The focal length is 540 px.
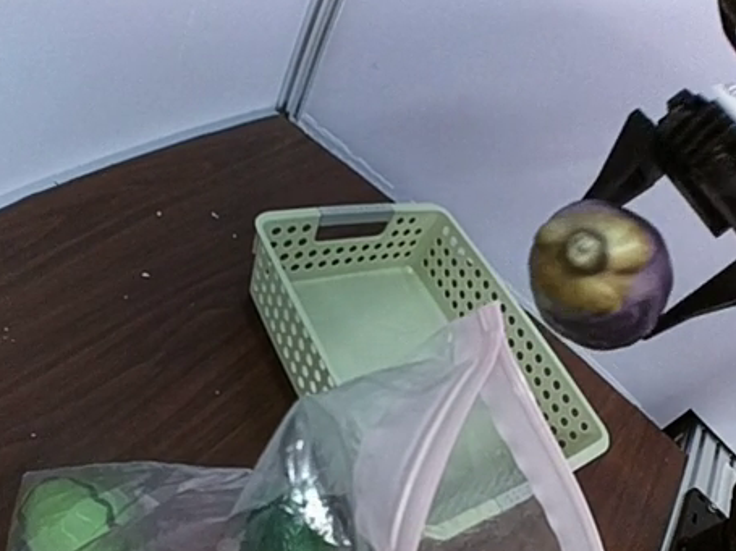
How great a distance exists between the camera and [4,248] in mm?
429

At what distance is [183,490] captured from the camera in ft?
1.074

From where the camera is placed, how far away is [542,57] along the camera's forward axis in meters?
0.553

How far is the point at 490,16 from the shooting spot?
1.869 ft

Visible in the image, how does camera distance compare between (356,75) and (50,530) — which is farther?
(356,75)

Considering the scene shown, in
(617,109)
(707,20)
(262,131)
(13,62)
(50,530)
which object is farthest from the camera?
(262,131)

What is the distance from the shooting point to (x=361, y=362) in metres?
0.478

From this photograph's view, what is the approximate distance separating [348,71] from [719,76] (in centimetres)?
46.2

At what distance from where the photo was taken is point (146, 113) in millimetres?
584

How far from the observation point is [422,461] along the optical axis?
9.9 cm

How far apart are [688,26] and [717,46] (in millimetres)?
35

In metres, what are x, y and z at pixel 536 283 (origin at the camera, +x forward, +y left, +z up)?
(0.194, -0.062, -0.002)

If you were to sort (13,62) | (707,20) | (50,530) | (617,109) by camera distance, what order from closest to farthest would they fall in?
1. (50,530)
2. (13,62)
3. (707,20)
4. (617,109)

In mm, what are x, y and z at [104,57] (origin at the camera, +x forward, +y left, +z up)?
(486, 269, 228)

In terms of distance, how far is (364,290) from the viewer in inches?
21.44

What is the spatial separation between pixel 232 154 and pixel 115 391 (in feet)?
1.150

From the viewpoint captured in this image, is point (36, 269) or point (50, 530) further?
point (36, 269)

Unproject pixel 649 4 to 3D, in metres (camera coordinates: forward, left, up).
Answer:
(0.462, -0.281, 0.286)

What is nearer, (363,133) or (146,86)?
(146,86)

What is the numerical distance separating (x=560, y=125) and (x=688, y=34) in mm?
179

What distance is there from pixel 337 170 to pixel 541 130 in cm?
25.8

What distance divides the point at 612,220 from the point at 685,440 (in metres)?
0.564

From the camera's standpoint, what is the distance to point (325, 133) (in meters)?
0.760
